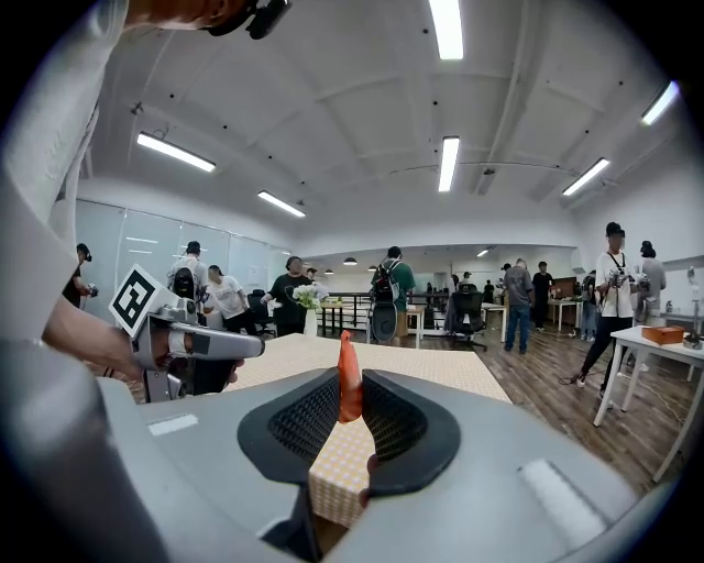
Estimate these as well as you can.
Give me the range from the camera to the spot at pixel (x=270, y=254). In meters, please.
=> 4.15 m
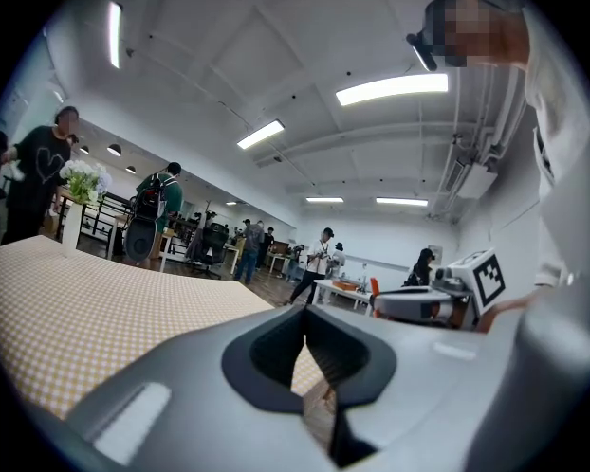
Give me the range from the camera to the spot at pixel (x=421, y=245). In meters, please.
=> 3.29 m
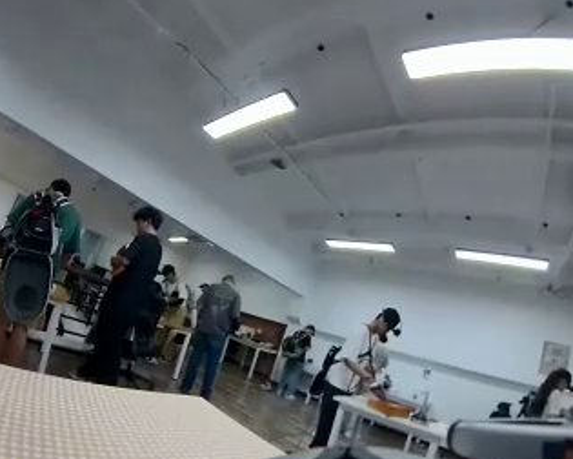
Give me the range from the camera to the spot at pixel (x=259, y=388). In meters, please.
=> 4.25 m
